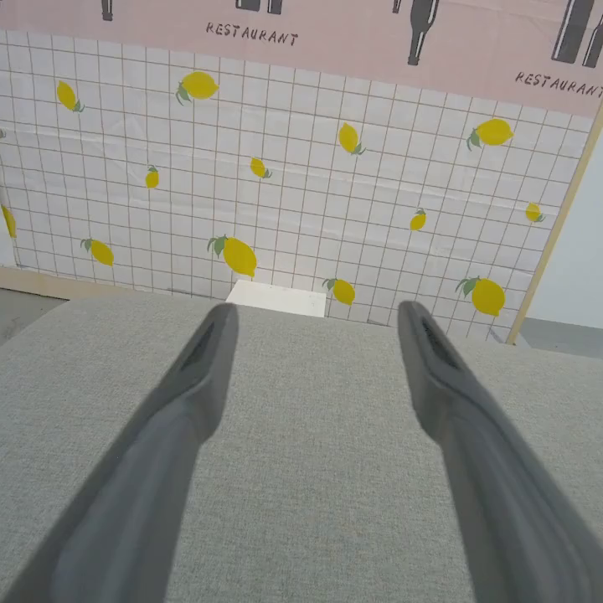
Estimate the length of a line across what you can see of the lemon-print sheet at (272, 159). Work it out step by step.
Real size ≈ 46.3 cm
Endpoints: (256, 279), (286, 68)
Size in pixels = √((286 − 256)² + (279 − 68)²) = 213 px
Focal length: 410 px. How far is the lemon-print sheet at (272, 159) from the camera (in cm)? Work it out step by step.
Distance from the camera = focal length × real size / size in pixels = 410 × 46.3 / 213 = 89.1 cm
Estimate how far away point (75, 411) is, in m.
0.299
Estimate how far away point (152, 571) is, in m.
0.062
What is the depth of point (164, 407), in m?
0.078
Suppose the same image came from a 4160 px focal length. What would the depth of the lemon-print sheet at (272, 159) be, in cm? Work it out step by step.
Distance from the camera = focal length × real size / size in pixels = 4160 × 46.3 / 213 = 904.3 cm
